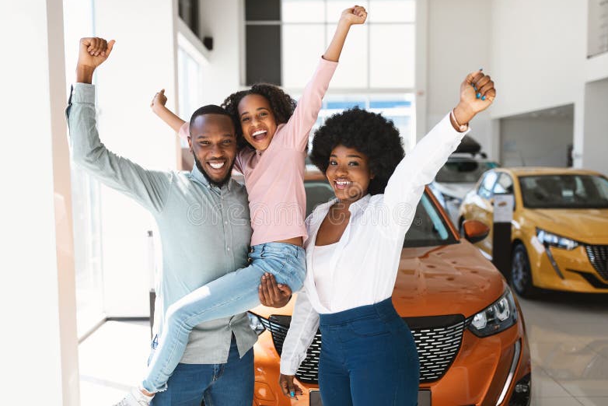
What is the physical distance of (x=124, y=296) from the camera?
5549 millimetres

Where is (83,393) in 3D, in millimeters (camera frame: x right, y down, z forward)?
(-1503, 1301, 3738)

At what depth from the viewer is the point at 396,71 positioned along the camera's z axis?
59.9 ft

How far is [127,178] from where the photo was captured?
172 cm

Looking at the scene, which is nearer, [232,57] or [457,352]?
[457,352]

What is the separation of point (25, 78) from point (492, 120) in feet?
58.7

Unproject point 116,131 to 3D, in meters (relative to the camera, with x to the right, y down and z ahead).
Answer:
(-1.87, -0.71, 5.45)

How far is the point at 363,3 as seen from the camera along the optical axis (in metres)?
18.5

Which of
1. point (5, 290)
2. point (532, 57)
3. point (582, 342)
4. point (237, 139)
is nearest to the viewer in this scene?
point (5, 290)

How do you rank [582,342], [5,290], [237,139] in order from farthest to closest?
[582,342] → [237,139] → [5,290]

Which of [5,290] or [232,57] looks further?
[232,57]

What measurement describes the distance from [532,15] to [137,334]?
13.5 meters

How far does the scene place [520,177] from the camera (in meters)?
6.83

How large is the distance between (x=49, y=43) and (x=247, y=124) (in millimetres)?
812

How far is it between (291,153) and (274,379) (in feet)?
3.56

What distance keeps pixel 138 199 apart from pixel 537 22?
1467 cm

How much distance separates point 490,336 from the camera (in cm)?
262

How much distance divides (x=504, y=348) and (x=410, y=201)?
50.3 inches

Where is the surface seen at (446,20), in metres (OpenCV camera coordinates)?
(4.75, -6.07, 18.24)

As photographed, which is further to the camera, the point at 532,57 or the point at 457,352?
the point at 532,57

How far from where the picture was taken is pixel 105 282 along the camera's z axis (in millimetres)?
5546

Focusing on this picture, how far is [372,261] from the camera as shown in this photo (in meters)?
1.76

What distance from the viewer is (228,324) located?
1.87 m
